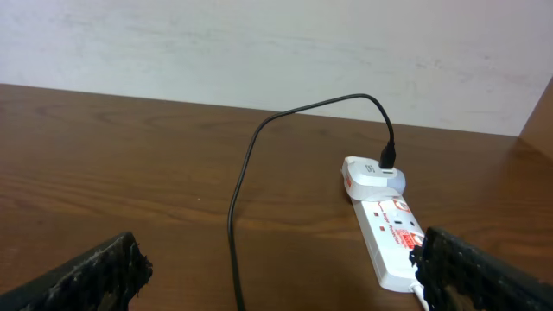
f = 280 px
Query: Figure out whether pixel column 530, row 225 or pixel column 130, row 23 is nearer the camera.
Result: pixel column 530, row 225
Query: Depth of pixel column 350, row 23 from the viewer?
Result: around 0.526 m
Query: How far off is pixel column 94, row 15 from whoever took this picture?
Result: around 0.526 m
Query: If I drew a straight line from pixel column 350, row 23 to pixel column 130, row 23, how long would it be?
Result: around 0.417 m
